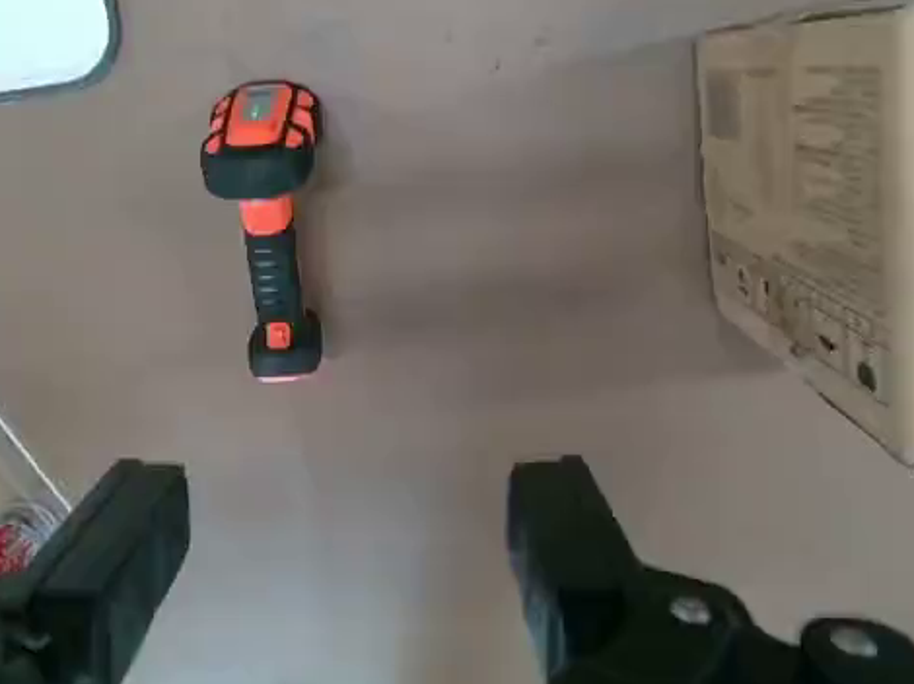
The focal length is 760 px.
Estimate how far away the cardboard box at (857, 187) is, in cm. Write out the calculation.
True size ≈ 19.9 cm
Endpoints: (857, 6), (857, 424)
Size in pixels = 424 - 6 = 418 px
Depth = focal length * true size / size in pixels = 760 * 19.9 / 418 = 36.2 cm
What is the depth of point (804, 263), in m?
0.401
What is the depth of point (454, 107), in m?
0.530
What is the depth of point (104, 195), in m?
0.550
